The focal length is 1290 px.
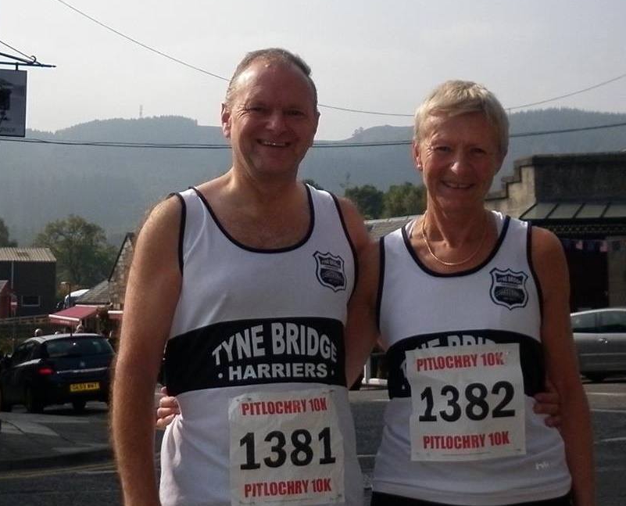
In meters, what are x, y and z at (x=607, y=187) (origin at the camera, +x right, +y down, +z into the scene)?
(7.60, -1.69, 33.51)

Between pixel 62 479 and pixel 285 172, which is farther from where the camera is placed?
pixel 62 479

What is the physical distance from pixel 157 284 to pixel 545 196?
31.4 metres

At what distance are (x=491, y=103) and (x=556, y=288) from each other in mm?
492

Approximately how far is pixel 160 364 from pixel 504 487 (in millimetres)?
877

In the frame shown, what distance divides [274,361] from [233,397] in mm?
125

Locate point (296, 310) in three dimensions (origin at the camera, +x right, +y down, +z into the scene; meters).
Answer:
(-0.04, 0.13, 2.98)

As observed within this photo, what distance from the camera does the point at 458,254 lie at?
128 inches

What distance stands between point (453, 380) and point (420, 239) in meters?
0.40

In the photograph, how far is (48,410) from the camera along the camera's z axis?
2452 cm

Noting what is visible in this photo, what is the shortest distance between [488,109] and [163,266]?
3.02ft

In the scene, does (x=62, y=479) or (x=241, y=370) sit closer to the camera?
(x=241, y=370)

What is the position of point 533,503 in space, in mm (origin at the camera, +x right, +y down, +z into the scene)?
(533, 606, 3122)

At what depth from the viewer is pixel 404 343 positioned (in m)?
3.19

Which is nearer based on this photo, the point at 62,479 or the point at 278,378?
the point at 278,378

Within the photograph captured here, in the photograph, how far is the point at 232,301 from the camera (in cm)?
294

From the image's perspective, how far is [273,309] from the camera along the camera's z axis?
296 cm

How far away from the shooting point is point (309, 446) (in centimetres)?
296

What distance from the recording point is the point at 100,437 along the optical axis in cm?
1554

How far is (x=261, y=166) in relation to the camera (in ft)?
10.0

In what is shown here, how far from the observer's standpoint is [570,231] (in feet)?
105
